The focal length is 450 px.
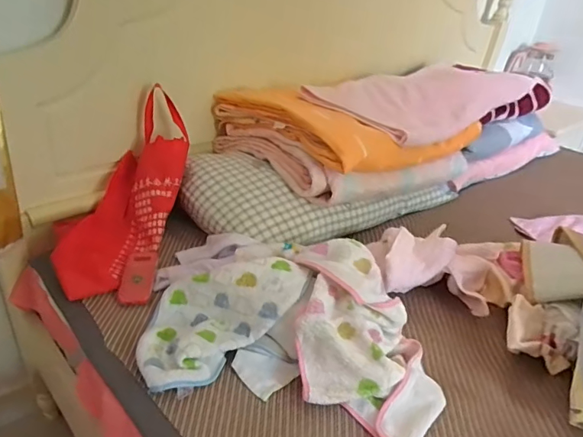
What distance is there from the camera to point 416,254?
84.0 centimetres

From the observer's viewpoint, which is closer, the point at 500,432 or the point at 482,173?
the point at 500,432

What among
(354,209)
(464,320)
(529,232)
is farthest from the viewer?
(529,232)

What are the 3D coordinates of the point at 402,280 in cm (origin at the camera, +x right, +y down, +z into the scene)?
(18.9, 11.1, 80.9)

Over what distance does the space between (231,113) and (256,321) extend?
540mm

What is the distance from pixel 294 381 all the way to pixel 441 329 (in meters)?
0.282

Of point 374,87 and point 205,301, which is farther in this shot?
point 374,87

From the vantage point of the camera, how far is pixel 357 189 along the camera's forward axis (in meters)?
0.917

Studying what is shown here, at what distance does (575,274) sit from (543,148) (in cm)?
88.6

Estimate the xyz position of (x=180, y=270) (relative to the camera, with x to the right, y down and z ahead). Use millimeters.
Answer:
(-201, 93, 790)

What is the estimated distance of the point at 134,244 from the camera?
0.854 metres

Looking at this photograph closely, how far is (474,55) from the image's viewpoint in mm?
1752

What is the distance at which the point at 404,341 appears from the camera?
68.4 cm

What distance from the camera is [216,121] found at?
1.047 metres

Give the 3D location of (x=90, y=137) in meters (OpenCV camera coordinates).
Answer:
(-0.404, -0.161, 0.876)

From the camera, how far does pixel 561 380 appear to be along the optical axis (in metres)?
0.717

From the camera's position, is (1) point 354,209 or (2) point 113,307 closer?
(2) point 113,307

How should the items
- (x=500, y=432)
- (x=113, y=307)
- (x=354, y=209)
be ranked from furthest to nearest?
(x=354, y=209) > (x=113, y=307) > (x=500, y=432)

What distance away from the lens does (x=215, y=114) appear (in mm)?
1042

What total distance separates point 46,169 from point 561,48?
80.42 inches

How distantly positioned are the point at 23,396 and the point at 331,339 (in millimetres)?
803

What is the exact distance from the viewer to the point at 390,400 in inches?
24.15

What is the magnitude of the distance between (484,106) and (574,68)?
110.9 centimetres
